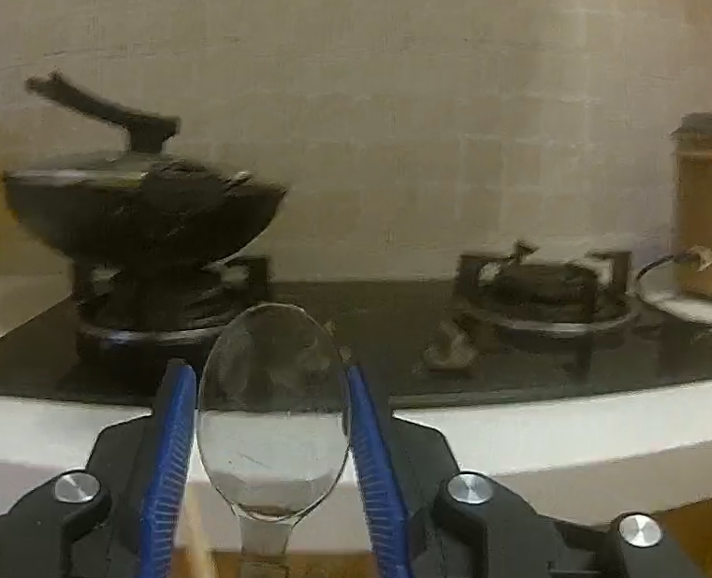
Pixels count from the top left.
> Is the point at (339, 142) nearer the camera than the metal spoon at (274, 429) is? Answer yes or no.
no
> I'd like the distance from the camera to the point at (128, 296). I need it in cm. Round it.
It's roughly 55 centimeters from the lens.
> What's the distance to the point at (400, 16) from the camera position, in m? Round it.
0.80 meters or so.
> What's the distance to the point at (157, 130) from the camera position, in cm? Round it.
Roughly 56 centimeters.
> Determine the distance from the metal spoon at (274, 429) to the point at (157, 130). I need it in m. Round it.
roughly 0.52 meters
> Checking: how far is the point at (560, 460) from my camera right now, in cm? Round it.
The camera is 32 centimeters from the point at (560, 460).
